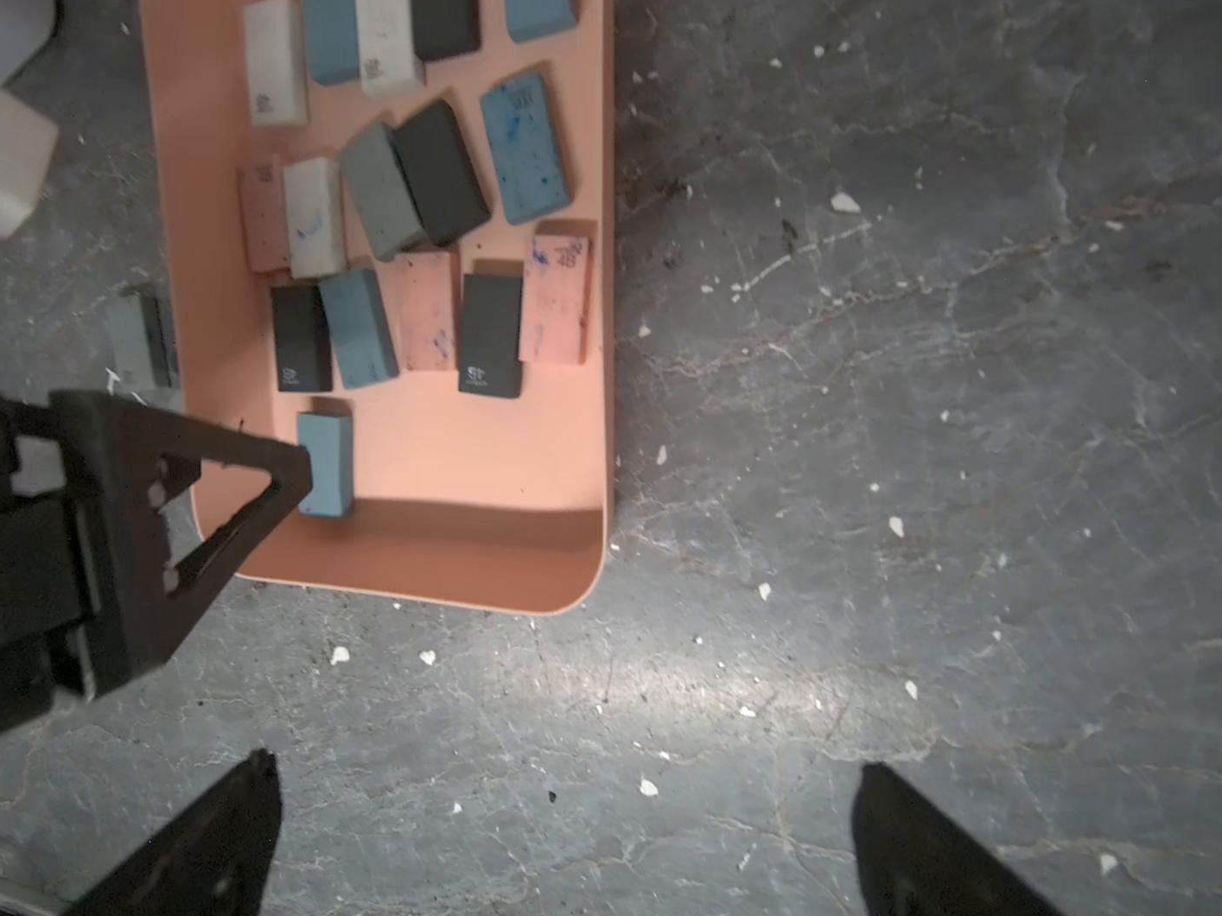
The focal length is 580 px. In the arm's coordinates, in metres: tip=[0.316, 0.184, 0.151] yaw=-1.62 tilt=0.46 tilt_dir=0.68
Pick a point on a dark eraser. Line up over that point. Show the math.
Dark eraser: at (433, 152)
Where the gripper would land: (693, 551)
Error right in the picture ≈ -0.102 m
Error up in the picture ≈ 0.145 m
Picture right, in the arm's axes = (cos(yaw), sin(yaw)) = (cos(-1.62), sin(-1.62)) = (-0.049, -0.999)
Picture up, in the arm's axes = (-sin(yaw), cos(yaw)) = (0.999, -0.049)
Move = error right × picture right + error up × picture up = -0.102 × (-0.049, -0.999) + 0.145 × (0.999, -0.049) = (0.150, 0.095) m
New position = tip + move = (0.316, 0.184) + (0.150, 0.095) = (0.466, 0.279) m
Length of the move = √(0.150² + 0.095²) = 0.178 m
Already lined up (within 0.02 m)? 0.178 ≥ 0.02, so no
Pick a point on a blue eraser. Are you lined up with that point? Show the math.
Blue eraser: at (513, 105)
Where the gripper would land: (693, 551)
Error right in the picture ≈ -0.068 m
Error up in the picture ≈ 0.158 m
Picture right, in the arm's axes = (cos(yaw), sin(yaw)) = (cos(-1.62), sin(-1.62)) = (-0.049, -0.999)
Picture up, in the arm's axes = (-sin(yaw), cos(yaw)) = (0.999, -0.049)
Move = error right × picture right + error up × picture up = -0.068 × (-0.049, -0.999) + 0.158 × (0.999, -0.049) = (0.161, 0.060) m
New position = tip + move = (0.316, 0.184) + (0.161, 0.060) = (0.477, 0.244) m
Length of the move = √(0.161² + 0.060²) = 0.172 m
Lined up (within 0.02 m)? 0.172 ≥ 0.02, so no
